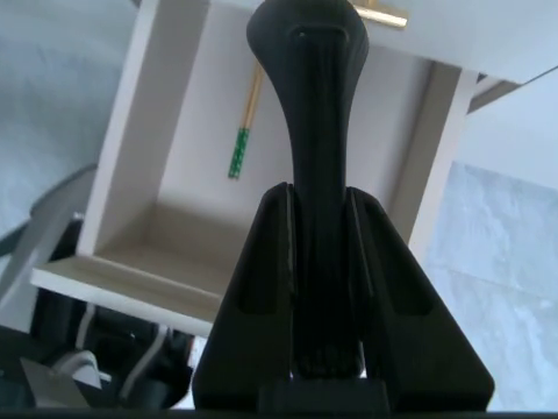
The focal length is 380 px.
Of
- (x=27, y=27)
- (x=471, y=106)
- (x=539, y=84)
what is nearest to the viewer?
(x=539, y=84)

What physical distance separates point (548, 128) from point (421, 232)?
0.230 meters

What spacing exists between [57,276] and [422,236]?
38.4cm

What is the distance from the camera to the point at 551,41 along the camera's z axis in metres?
0.266

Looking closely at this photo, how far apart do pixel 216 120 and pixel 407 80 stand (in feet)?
0.930

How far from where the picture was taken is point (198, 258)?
0.564m

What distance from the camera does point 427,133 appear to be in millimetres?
479

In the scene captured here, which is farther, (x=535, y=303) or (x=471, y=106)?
(x=535, y=303)

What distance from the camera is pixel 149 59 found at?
1.363ft

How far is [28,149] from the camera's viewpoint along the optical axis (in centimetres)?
102.2

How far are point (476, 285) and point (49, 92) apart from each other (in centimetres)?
119.4

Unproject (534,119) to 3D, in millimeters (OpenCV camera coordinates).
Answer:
(309, -109, 447)

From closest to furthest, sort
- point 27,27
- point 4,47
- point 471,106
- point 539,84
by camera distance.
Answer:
point 539,84 < point 471,106 < point 27,27 < point 4,47

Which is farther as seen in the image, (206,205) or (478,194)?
(478,194)

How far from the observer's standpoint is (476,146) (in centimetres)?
67.7

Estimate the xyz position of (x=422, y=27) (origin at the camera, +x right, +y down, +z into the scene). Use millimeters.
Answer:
(116, -147, 301)

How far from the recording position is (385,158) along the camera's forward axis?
1.814 ft

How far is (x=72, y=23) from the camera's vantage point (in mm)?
555

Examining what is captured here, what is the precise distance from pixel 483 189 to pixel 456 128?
55.8cm

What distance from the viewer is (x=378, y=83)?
54.9 cm

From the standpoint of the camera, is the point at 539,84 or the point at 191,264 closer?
the point at 539,84

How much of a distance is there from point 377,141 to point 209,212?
26.7 cm

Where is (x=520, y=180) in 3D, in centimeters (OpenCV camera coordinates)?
(57.4, -6.8, 88.2)
